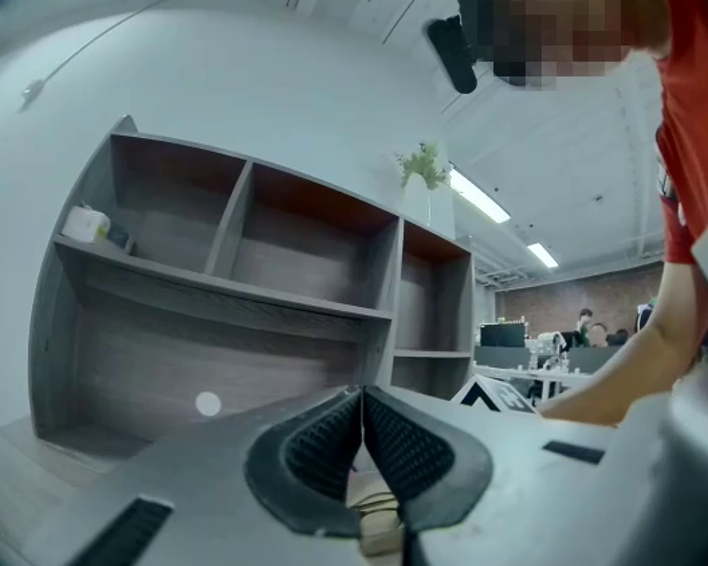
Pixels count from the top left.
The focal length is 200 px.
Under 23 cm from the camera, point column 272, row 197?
No.

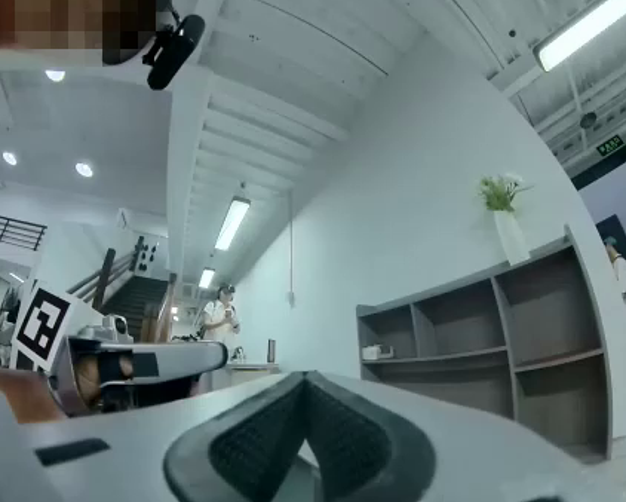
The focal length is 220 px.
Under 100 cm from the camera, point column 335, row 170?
No.

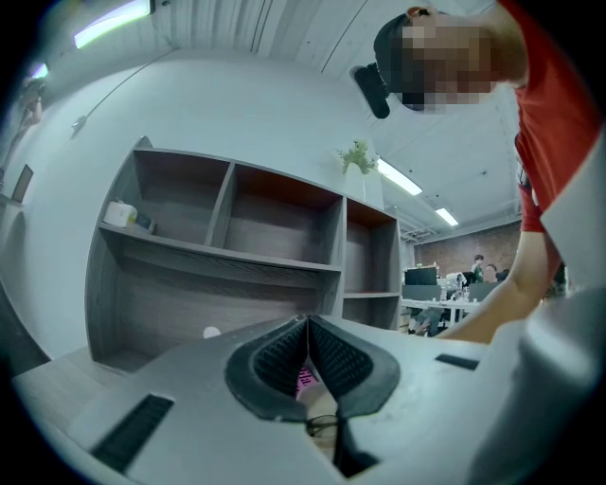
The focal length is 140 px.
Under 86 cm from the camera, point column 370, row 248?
Yes.

